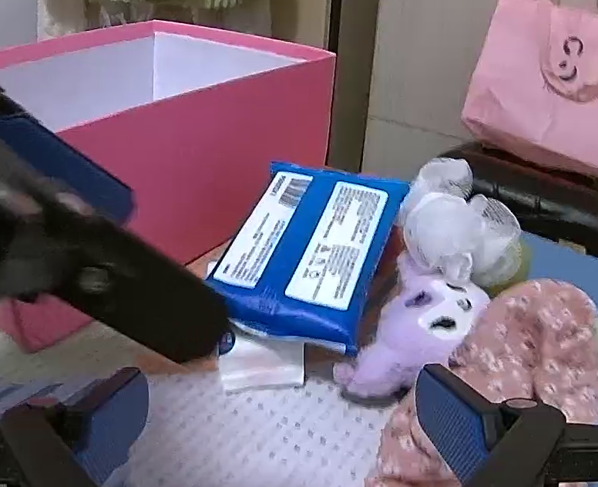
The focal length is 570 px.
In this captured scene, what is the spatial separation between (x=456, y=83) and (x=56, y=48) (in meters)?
0.81

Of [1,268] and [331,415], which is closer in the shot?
[1,268]

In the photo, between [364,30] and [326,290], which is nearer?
[326,290]

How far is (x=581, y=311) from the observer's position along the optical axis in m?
0.22

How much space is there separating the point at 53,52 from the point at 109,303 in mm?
404

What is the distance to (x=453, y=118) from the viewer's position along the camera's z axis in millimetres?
1079

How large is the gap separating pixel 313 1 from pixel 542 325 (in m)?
1.19

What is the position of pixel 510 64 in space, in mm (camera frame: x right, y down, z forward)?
(352, -296, 881)

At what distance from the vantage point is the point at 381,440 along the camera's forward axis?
223 mm

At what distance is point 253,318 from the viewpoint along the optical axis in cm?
26.1

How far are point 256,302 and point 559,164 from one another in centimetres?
76.6

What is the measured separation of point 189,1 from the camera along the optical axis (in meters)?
1.08

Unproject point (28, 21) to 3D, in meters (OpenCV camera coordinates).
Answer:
(-0.776, -0.644, 1.451)

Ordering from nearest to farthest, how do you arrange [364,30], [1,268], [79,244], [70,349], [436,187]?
[1,268] → [79,244] → [70,349] → [436,187] → [364,30]

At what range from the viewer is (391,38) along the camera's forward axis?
42.49 inches

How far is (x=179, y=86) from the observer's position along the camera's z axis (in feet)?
1.71

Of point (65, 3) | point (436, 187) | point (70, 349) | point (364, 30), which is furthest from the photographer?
point (364, 30)

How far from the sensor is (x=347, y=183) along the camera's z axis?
331mm

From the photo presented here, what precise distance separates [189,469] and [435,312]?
0.13 meters

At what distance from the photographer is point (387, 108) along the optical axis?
1.14 meters

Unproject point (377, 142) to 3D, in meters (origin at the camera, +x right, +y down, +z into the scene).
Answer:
(0.165, -0.210, 1.185)

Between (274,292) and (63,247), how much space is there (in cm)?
17.9

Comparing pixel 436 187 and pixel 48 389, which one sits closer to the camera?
pixel 48 389
